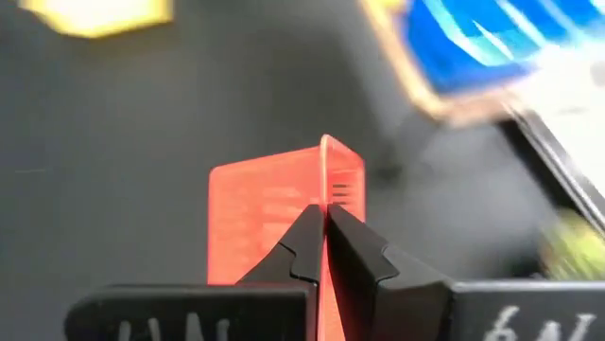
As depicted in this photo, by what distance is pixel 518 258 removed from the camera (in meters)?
0.381

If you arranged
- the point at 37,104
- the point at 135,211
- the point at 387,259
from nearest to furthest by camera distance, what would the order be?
1. the point at 387,259
2. the point at 135,211
3. the point at 37,104

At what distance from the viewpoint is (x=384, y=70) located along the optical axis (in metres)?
0.487

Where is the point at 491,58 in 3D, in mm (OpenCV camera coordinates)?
(152, -89, 246)

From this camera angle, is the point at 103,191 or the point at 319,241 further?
the point at 103,191

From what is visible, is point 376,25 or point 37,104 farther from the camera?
point 37,104

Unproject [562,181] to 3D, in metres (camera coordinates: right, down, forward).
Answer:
(0.370, 0.018, 0.432)

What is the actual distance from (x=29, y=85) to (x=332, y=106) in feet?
1.358

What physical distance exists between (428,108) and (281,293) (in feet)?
0.908

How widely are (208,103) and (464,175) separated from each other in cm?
36.9

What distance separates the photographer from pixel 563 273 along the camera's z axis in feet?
1.024

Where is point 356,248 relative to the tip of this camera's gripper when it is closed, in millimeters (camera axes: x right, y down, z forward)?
(2, 1, -36)

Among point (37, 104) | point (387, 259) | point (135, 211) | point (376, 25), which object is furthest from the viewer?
point (37, 104)

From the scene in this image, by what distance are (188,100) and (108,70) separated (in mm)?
127

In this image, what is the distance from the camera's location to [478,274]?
0.368 meters

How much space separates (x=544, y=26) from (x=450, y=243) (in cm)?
25.1

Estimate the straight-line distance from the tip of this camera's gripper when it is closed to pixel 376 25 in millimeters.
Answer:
283

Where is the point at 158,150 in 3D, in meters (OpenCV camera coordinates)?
(-0.184, -0.023, 0.392)

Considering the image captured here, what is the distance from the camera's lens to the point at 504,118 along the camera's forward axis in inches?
18.55

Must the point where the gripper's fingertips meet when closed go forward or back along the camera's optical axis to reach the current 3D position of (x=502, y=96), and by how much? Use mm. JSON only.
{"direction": "forward", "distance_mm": 190}

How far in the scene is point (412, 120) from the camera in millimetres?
452

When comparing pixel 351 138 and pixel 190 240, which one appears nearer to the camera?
pixel 190 240

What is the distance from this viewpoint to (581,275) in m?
0.304

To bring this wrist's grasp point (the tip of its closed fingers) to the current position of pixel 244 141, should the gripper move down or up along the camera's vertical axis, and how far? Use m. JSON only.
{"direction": "up", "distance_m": 0.054}

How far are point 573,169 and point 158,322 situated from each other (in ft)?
1.881

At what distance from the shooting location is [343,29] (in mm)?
515

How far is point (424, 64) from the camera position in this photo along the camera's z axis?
0.910ft
